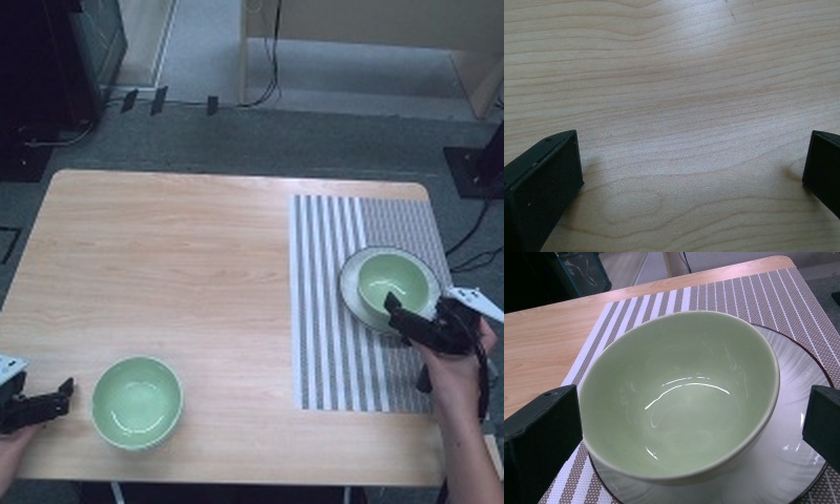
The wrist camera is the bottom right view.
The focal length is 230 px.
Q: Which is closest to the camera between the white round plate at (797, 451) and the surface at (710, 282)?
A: the white round plate at (797, 451)
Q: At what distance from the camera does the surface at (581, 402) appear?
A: 0.143 metres
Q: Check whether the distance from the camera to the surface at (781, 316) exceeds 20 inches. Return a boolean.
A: false
